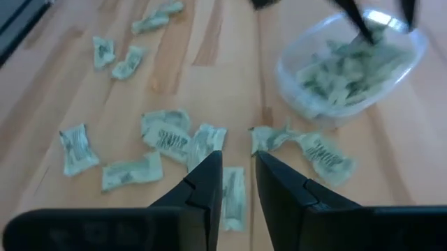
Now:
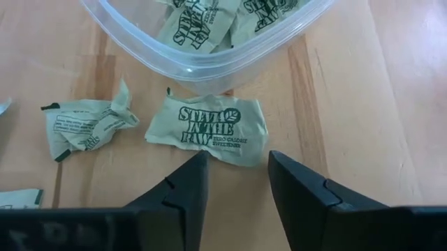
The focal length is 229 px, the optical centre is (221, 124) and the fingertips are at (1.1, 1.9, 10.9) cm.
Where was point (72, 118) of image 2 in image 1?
[261, 135]
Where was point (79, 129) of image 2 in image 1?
[265, 140]
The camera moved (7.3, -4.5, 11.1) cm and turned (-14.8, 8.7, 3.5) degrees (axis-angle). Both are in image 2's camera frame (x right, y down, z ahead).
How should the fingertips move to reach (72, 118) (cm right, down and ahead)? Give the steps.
In image 1: (261, 135)
Lens distortion: small
Corrected for the turn = (261, 135) rotated by (14.8, -8.7, -3.5) degrees = (225, 74)
Shift in x = 225 − 72 = 153 px
Pixels from centre = 225 − 221 = 4 px
Depth = (focal length × move right − pixels from centre × move ahead) ÷ shift = (229 × 7.3 − 4 × 11.1) ÷ 153 = (1671.7 − 44.4) ÷ 153 = 1627.3 ÷ 153 = 10.6 cm
Right of the camera = (x − centre x) × depth ÷ focal length = (72 − 221) × 10.6 ÷ 229 = -6.9 cm
Down from the camera = (y − centre y) × depth ÷ focal length = (118 − 124) × 10.6 ÷ 229 = -0.3 cm
From the fingertips = (right, down, depth) − fingertips = (-6.9, -0.3, 10.6) − (1.1, 1.9, 10.9) = (-8.0, -2.2, -0.3) cm
Between the fingers? no
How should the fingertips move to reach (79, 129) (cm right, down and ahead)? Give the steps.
In image 1: (265, 140)
Lens distortion: small
Corrected for the turn = (265, 140) rotated by (14.8, -8.7, -3.5) degrees = (229, 79)
Shift in x = 229 − 79 = 150 px
Pixels from centre = 229 − 221 = 8 px
Depth = (focal length × move right − pixels from centre × move ahead) ÷ shift = (229 × 7.3 − 8 × 11.1) ÷ 150 = (1671.7 − 88.8) ÷ 150 = 1582.9 ÷ 150 = 10.6 cm
Right of the camera = (x − centre x) × depth ÷ focal length = (79 − 221) × 10.6 ÷ 229 = -6.6 cm
Down from the camera = (y − centre y) × depth ÷ focal length = (129 − 124) × 10.6 ÷ 229 = 0.2 cm
From the fingertips = (right, down, depth) − fingertips = (-6.6, 0.2, 10.6) − (1.1, 1.9, 10.9) = (-7.7, -1.7, -0.3) cm
Between the fingers? no
